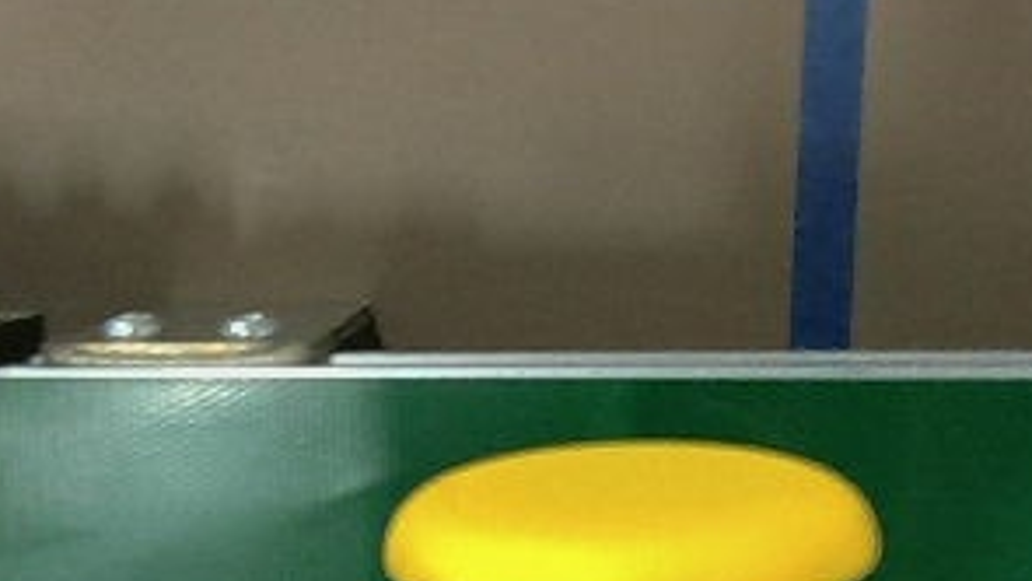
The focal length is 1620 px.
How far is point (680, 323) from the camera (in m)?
0.264
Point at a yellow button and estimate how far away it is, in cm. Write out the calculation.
Position in the image: (606, 558)
Edges: (386, 558), (876, 558)
Span in pixels = 876 - 386 = 490 px
Physical span ≈ 4.1 cm
Depth = focal length * physical span / span in pixels = 1620 * 4.1 / 490 = 13.6 cm
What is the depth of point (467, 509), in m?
0.137
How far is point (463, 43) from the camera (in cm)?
25.8
